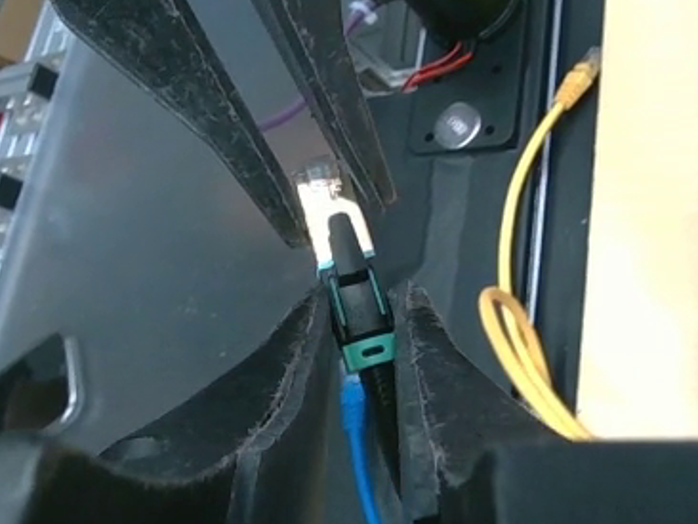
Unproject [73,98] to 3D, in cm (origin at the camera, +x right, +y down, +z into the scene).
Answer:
(-25.9, -15.5, 71.3)

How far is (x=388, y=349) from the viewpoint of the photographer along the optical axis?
14.2 centimetres

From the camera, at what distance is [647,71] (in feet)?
1.270

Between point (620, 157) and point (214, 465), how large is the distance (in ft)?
1.177

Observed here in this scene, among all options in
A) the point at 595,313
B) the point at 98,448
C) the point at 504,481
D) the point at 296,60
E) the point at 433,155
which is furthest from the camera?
the point at 98,448

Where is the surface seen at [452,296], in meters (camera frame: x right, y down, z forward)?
(0.057, 0.018, 0.415)

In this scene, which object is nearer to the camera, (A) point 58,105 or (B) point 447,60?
(B) point 447,60

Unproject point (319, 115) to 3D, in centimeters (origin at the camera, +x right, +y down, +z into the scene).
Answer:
(-0.6, -2.8, 14.4)

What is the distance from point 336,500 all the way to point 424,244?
148 mm

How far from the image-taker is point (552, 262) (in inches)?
15.56

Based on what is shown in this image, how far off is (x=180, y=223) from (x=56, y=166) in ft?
0.647

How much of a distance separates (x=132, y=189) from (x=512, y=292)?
34.9 centimetres

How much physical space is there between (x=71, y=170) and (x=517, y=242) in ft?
1.439

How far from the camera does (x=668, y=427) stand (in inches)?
13.13

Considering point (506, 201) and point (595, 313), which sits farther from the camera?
point (506, 201)

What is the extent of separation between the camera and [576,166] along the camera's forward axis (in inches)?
15.96

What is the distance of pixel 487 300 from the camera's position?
1.094 ft

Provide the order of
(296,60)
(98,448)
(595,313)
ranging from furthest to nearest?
(98,448)
(595,313)
(296,60)

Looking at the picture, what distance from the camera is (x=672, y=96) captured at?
0.375 metres

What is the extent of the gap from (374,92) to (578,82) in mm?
138

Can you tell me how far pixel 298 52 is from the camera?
131mm

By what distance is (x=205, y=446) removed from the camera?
0.247 feet

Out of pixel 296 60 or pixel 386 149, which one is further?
pixel 386 149
